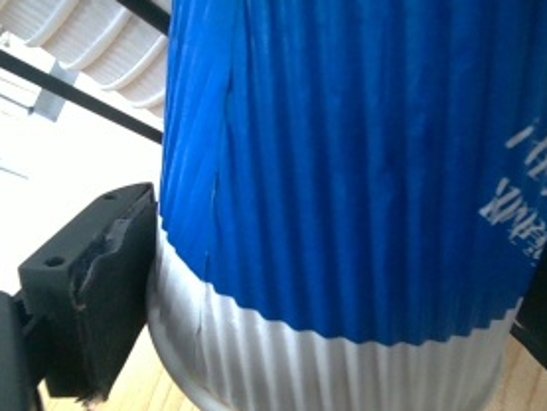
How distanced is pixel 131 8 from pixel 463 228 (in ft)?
0.424

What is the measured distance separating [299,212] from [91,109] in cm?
17.0

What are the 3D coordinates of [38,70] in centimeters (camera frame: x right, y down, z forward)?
(-9.2, -5.3, 17.3)

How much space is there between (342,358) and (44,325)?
0.048 meters

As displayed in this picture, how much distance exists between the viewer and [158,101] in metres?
0.173

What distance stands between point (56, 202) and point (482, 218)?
1.332 feet

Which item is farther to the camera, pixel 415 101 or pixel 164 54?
pixel 164 54

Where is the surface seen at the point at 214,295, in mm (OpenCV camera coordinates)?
(-7, 11, 53)

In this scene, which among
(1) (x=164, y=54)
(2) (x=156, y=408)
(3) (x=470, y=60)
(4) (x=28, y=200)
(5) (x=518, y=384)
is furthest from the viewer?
(4) (x=28, y=200)

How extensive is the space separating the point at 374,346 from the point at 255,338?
1.4 cm

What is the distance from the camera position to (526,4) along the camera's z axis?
3.7 centimetres

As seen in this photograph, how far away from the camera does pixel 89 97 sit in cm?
18.7

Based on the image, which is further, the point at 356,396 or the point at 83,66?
the point at 83,66

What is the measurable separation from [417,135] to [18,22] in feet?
0.509

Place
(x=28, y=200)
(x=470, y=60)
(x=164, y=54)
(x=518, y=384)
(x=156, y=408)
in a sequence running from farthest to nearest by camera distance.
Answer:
(x=28, y=200)
(x=156, y=408)
(x=164, y=54)
(x=518, y=384)
(x=470, y=60)

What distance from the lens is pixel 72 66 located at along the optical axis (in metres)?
0.163

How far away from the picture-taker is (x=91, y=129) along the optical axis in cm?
40.1

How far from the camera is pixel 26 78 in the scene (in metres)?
0.172

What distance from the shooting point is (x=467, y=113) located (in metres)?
0.040

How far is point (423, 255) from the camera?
0.045 m

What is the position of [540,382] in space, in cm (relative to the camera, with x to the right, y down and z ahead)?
(6.7, 4.5, 10.3)

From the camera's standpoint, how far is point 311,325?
48mm
